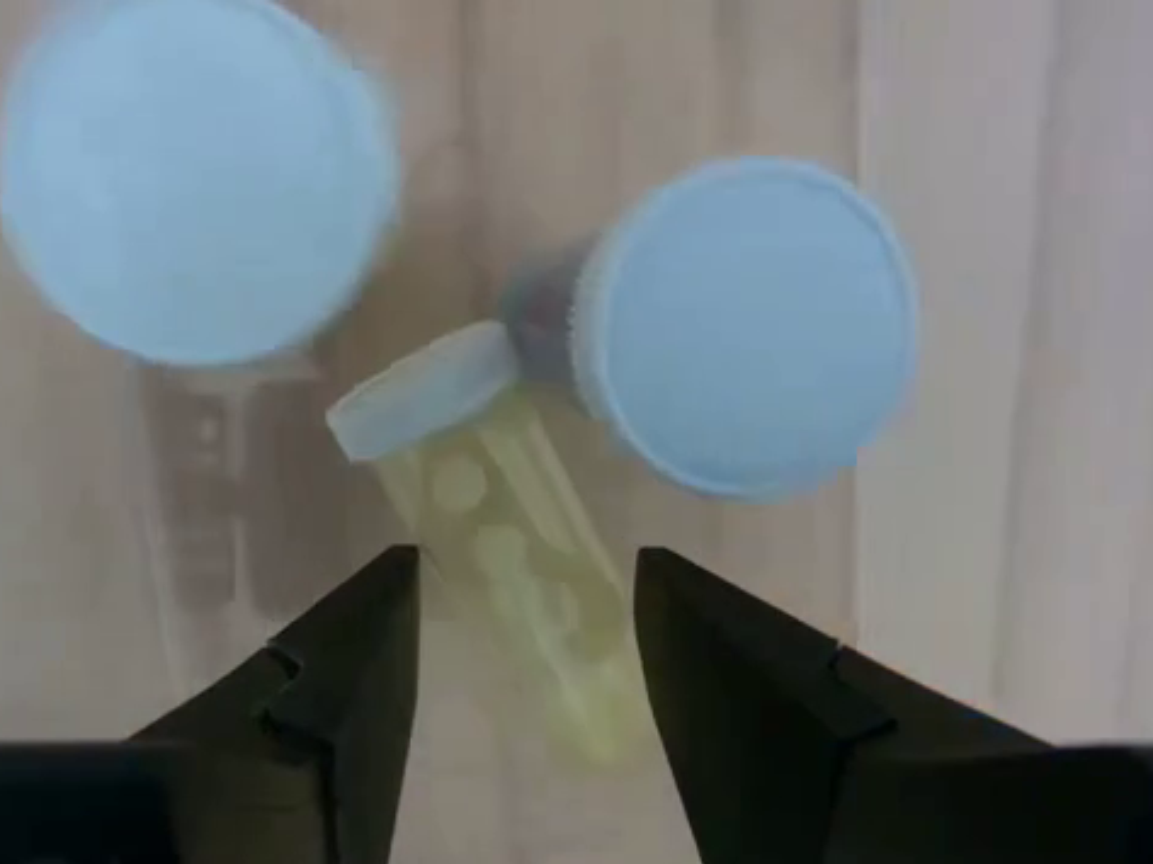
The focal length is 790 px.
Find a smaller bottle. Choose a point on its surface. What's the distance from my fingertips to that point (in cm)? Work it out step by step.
Where the fingertips would meet: at (538, 575), depth ≈ 10.9 cm
Smaller bottle: at (525, 607), depth ≈ 13.0 cm
Forward = object depth − fingertip depth = 13.0 − 10.9 = 2.1 cm
Right of the fingertips ≈ 0.0 cm
Down from the fingertips ≈ 0.9 cm
Total distance = √(forward² + right² + down²) = √(2.1² + 0.0² + 0.9²) = 2.3 cm
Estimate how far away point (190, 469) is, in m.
0.125
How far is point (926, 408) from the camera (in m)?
0.135
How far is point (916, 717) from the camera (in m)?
0.061
